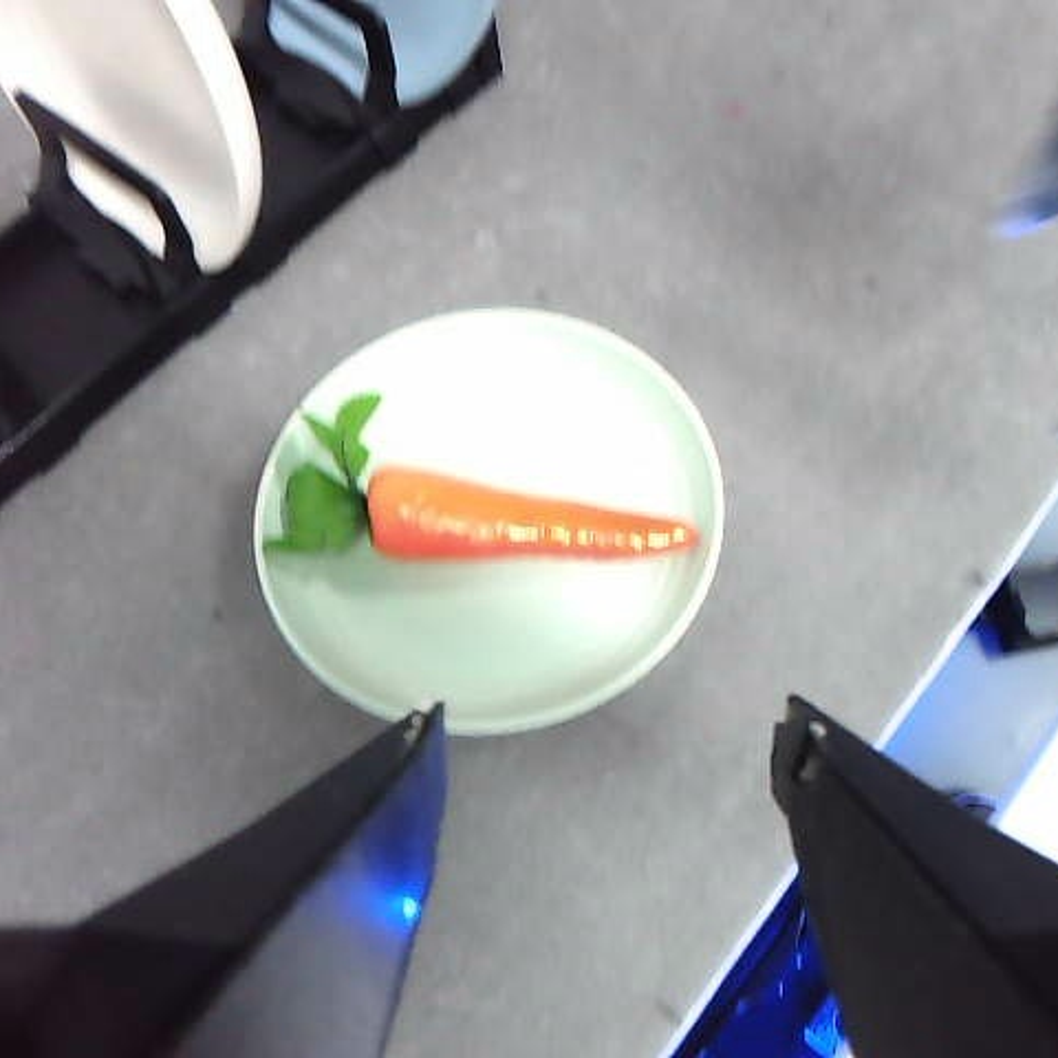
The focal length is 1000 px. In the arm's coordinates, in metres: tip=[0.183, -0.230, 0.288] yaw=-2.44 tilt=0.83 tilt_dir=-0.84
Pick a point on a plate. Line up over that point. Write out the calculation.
Plate: pixel (512, 397)
Where the gripper would land: (643, 937)
Gap right in the picture ≈ -0.058 m
Gap up in the picture ≈ 0.239 m
Picture right, in the arm's axes = (cos(yaw), sin(yaw)) = (cos(-2.44), sin(-2.44)) = (-0.764, -0.645)
Picture up, in the arm's axes = (-sin(yaw), cos(yaw)) = (0.645, -0.764)
Move = gap right × picture right + gap up × picture up = -0.058 × (-0.764, -0.645) + 0.239 × (0.645, -0.764) = (0.198, -0.145) m
Goal = tip + move = (0.183, -0.230) + (0.198, -0.145) = (0.381, -0.375) m
Length of the move = √(0.198² + (-0.145)²) = 0.245 m
Already lined up (within 0.02 m)? 0.245 ≥ 0.02, so no
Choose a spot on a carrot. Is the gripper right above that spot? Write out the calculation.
Carrot: pixel (424, 516)
Where the gripper would land: (643, 937)
Gap right in the picture ≈ -0.090 m
Gap up in the picture ≈ 0.162 m
Picture right, in the arm's axes = (cos(yaw), sin(yaw)) = (cos(-2.44), sin(-2.44)) = (-0.764, -0.645)
Picture up, in the arm's axes = (-sin(yaw), cos(yaw)) = (0.645, -0.764)
Move = gap right × picture right + gap up × picture up = -0.090 × (-0.764, -0.645) + 0.162 × (0.645, -0.764) = (0.173, -0.066) m
Goal = tip + move = (0.183, -0.230) + (0.173, -0.066) = (0.356, -0.296) m
Length of the move = √(0.173² + (-0.066)²) = 0.185 m
Lined up (within 0.02 m)? 0.185 ≥ 0.02, so no
